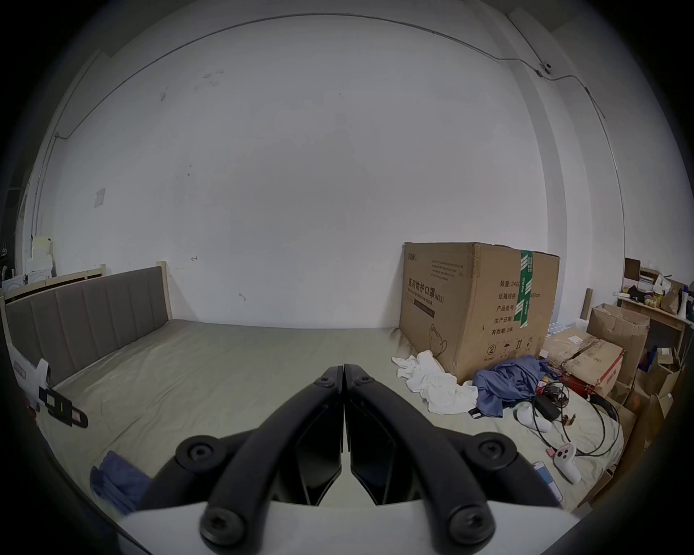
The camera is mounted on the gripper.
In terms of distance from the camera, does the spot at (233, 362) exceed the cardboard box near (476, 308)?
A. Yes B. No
A
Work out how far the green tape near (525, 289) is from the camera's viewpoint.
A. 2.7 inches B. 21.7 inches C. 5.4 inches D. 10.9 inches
B
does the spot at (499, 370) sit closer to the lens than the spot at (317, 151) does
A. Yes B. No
A
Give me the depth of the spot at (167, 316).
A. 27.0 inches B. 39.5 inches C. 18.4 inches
B
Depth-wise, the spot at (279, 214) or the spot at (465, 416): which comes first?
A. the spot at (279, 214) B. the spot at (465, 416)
B
